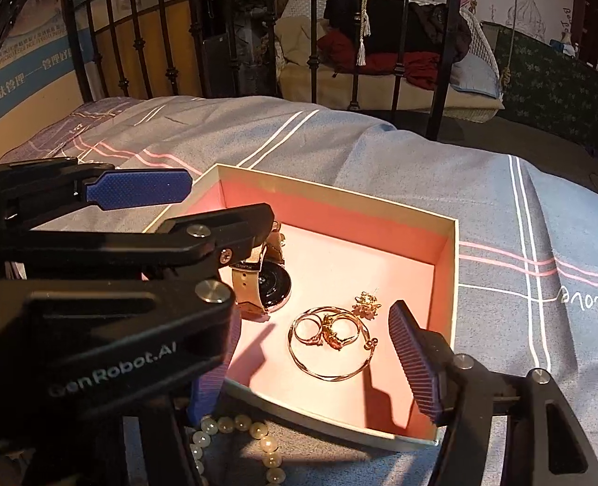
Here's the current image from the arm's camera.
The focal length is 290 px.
- Tell me the distance from the viewpoint to the grey striped bedspread at <547, 218>.
- 8.7 in.
- From the camera's viewpoint, is the surface at <473, 166> closer in than the watch at <266, 284>? Return a boolean.
- False
- depth from camera for the surface at <479, 107>
- 37.7 in.
- Estimate, in the real 3D scene, the distance from the watch at <266, 284> to the surface at <484, 42>.
- 66.4 in.
- How much extra depth does the surface at <521, 266> have over the surface at <421, 428>?
- 3.6 in.
- How far back from the lens is the surface at <484, 42>?
- 39.4 in.
- Verify: the surface at <127, 49> has smaller depth from the camera than the surface at <334, 56>. Return a boolean.
- True
